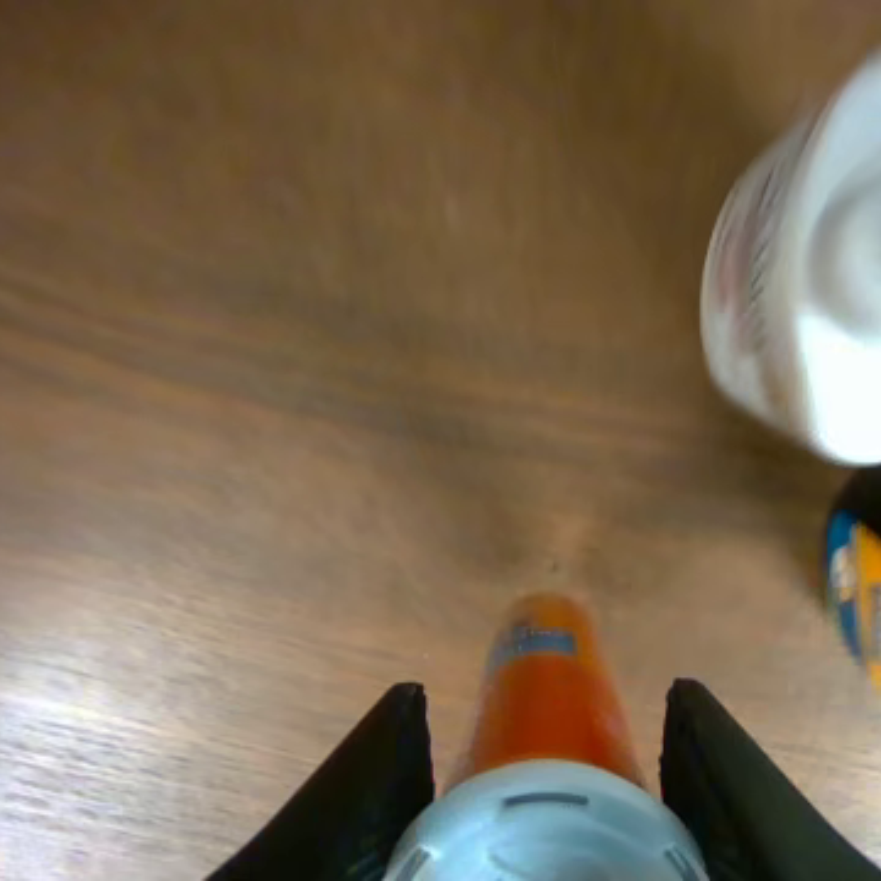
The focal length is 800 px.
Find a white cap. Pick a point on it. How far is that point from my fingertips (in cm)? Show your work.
Where the fingertips would meet: at (547, 723), depth ≈ 9.5 cm
White cap: at (544, 821), depth ≈ 7.0 cm
Ahead = object depth - fingertip depth = 7.0 - 9.5 = -2.5 cm
Right of the fingertips ≈ 0.0 cm
Down from the fingertips ≈ 0.0 cm
Distance = sqrt(ahead^2 + right^2 + down^2) = sqrt((-2.5)^2 + 0.0^2 + 0.0^2) = 2.5 cm
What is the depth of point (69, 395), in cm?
22.8
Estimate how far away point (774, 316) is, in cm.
12.3
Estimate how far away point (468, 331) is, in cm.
21.8
